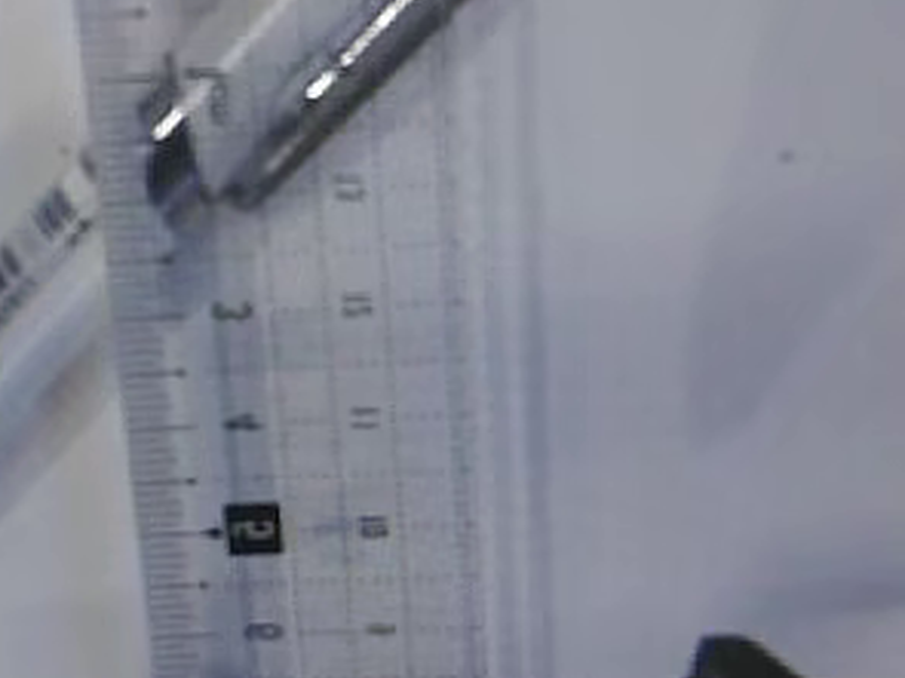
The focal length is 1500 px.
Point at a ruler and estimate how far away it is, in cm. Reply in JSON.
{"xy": [292, 329], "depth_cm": 13.2}
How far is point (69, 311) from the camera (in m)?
0.13
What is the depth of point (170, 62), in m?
0.12
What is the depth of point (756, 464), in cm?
14.1
